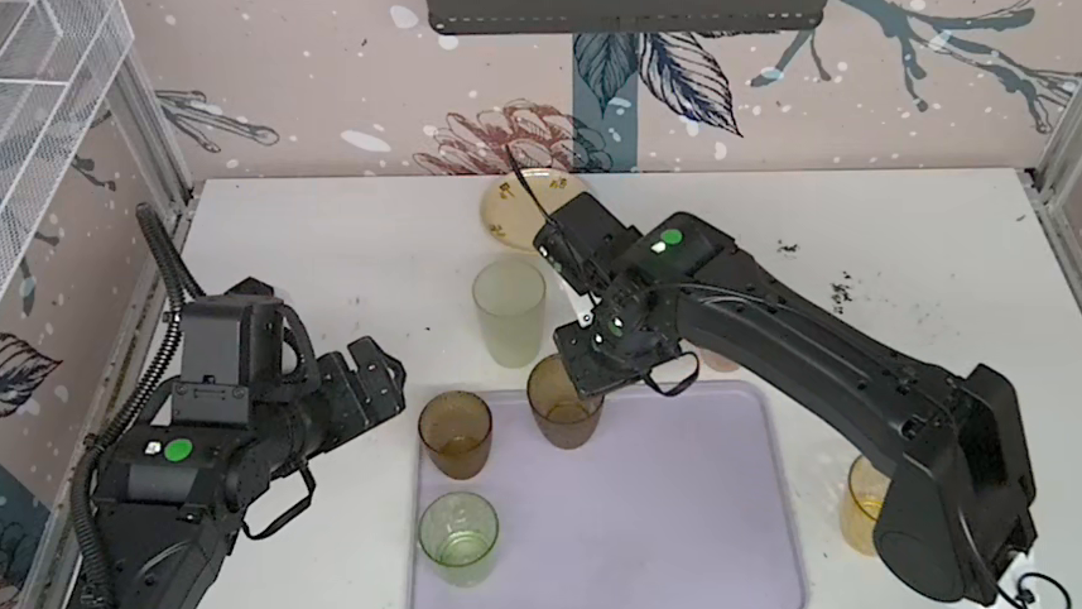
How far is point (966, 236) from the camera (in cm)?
117.2
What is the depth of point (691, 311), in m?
0.616
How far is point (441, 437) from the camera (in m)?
0.962
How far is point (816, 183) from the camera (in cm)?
122.3
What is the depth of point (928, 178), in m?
1.241
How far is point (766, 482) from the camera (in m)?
0.952
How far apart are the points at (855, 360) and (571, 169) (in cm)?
73.1
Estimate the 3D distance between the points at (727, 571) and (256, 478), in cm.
49.9
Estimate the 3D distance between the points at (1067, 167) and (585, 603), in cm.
85.9
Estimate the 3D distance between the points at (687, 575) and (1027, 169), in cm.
77.0
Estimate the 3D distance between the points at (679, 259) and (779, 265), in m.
0.535
